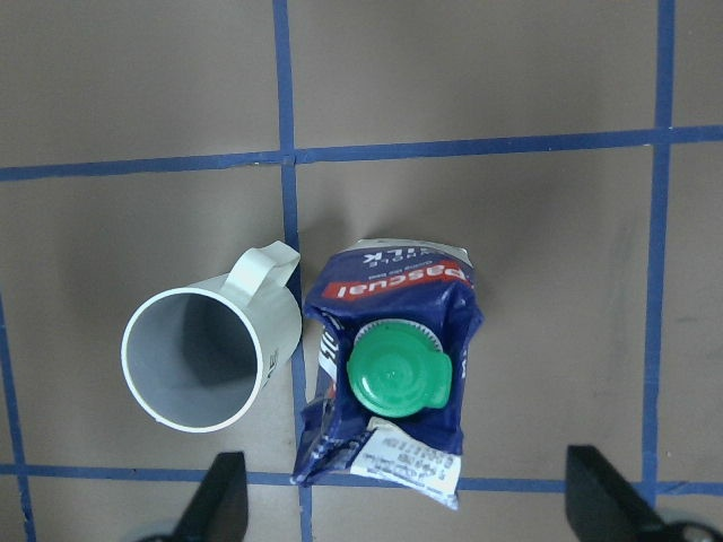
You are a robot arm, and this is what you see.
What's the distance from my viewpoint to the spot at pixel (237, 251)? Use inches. 14.8 in
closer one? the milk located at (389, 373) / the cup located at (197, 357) The milk
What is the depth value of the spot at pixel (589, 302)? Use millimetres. 349 mm
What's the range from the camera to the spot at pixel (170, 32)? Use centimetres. 35.8 cm
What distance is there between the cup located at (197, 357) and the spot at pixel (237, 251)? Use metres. 0.079 m
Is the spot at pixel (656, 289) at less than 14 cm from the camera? Nope
